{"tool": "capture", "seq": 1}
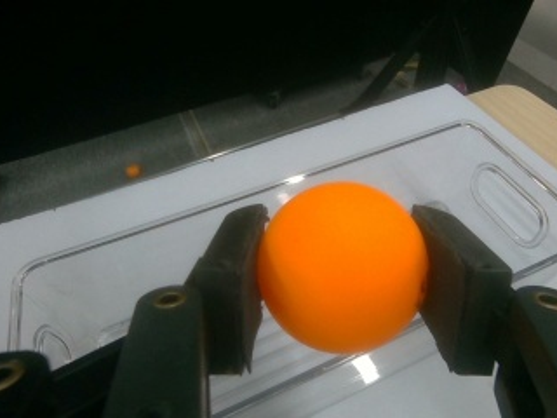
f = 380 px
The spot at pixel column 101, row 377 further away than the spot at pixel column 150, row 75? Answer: no
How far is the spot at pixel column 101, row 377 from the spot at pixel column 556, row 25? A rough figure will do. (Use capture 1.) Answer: 251 centimetres
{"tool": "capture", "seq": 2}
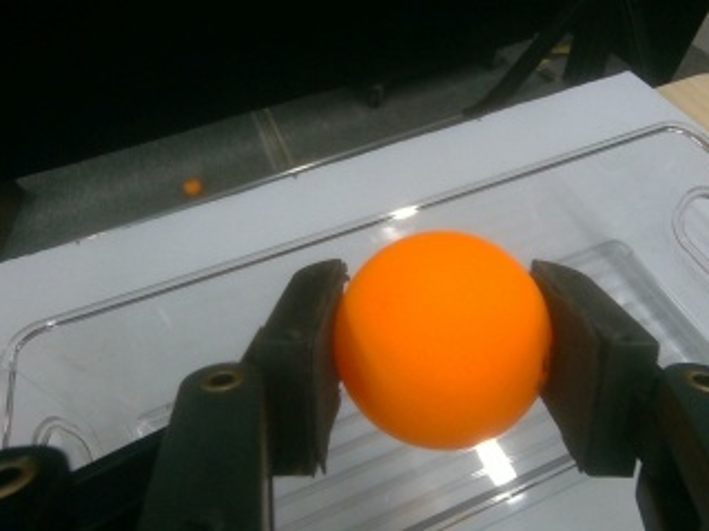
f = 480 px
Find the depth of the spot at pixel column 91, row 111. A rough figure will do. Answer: 106 centimetres
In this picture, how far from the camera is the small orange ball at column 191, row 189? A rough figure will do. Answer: 128 centimetres
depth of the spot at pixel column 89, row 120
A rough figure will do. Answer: 108 centimetres
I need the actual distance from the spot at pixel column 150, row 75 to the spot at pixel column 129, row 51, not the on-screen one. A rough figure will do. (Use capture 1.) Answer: 10 centimetres
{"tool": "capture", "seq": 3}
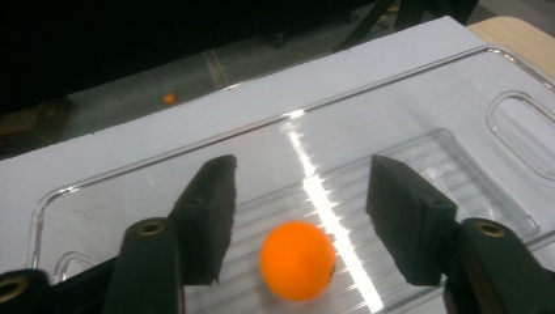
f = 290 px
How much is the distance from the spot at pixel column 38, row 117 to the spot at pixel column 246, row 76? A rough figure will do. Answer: 81 centimetres
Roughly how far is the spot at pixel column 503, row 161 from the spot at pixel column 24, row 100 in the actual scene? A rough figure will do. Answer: 136 centimetres
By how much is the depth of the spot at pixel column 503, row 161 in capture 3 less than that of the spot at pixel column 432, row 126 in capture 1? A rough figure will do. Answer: 14 centimetres
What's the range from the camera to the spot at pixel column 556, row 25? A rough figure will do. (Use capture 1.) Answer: 185 centimetres
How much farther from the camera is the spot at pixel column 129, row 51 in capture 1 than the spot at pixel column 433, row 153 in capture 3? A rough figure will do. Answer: 80 centimetres
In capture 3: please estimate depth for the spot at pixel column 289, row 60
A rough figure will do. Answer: 132 centimetres
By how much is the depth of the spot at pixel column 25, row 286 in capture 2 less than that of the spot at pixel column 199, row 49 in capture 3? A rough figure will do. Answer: 91 centimetres
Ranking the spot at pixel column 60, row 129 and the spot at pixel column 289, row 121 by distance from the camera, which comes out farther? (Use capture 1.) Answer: the spot at pixel column 289, row 121
